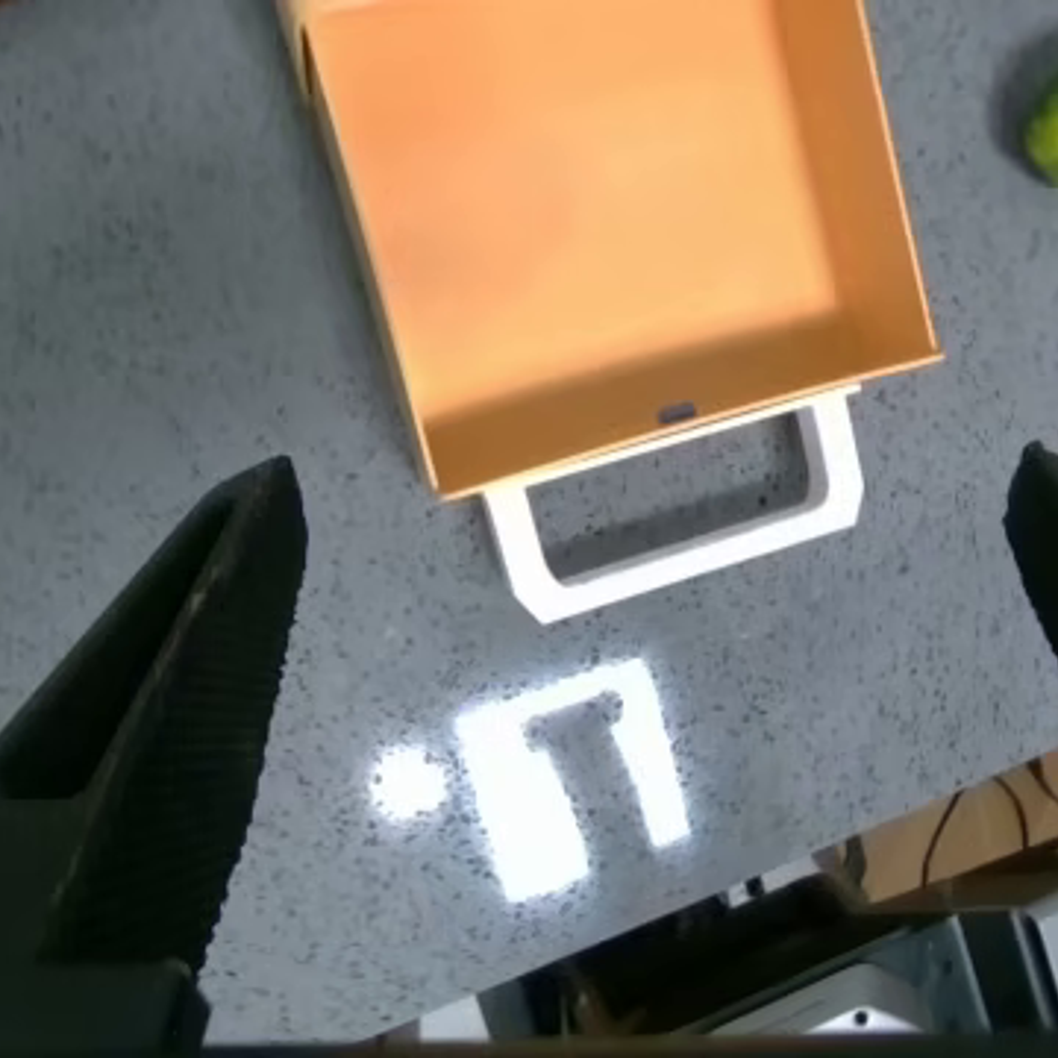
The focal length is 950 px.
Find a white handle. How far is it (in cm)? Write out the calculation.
Pixel: (556, 598)
Endpoints: (505, 560), (857, 458)
Size in the image = √((857 - 505)² + (560 - 458)²) = 366 px
Real size ≈ 14.6 cm
Distance from the camera = focal length · real size / size in the image = 950 · 14.6 / 366 = 37.9 cm
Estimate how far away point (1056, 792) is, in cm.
132.2
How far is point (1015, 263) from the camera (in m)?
0.431
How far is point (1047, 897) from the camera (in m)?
0.485
